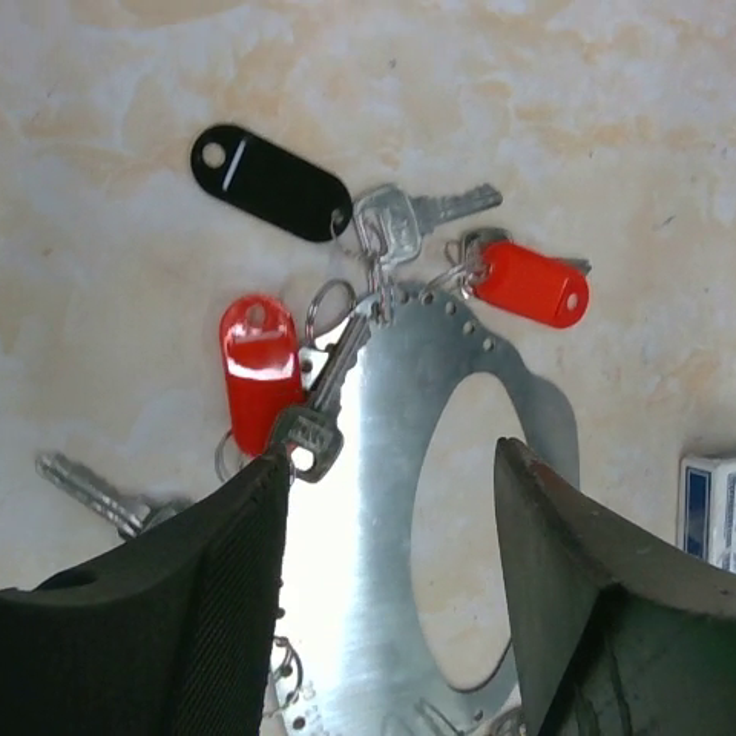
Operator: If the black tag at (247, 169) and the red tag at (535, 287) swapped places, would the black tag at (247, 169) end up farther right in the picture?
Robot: yes
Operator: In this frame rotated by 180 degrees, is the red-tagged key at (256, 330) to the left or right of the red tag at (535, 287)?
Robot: right
